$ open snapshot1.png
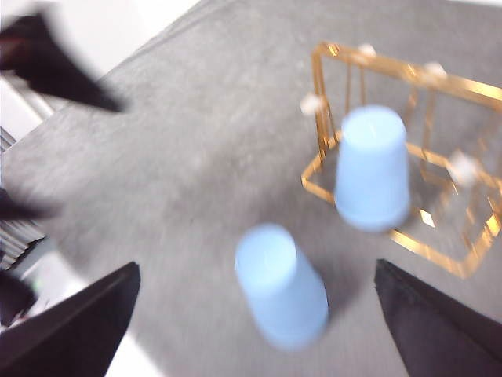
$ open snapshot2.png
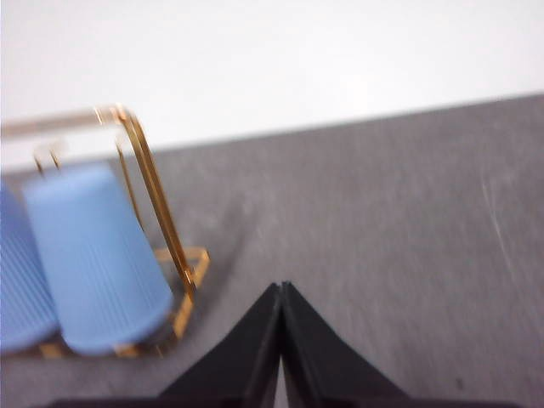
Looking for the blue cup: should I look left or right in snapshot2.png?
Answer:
left
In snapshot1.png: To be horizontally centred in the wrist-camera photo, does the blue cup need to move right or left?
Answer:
left
